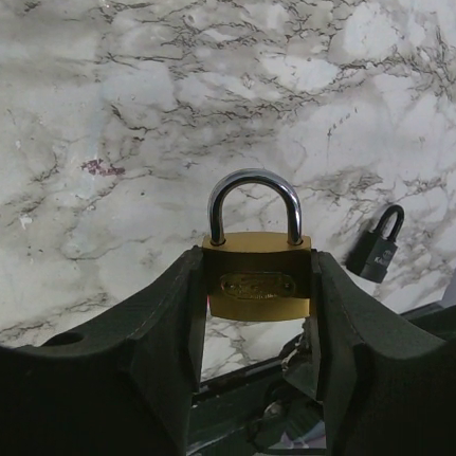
In this photo, the way the black padlock at (370, 257) must go, left or right, to reach the brass padlock at (257, 271) is left.
versus the black padlock at (370, 257), the brass padlock at (257, 271) in camera depth: closer
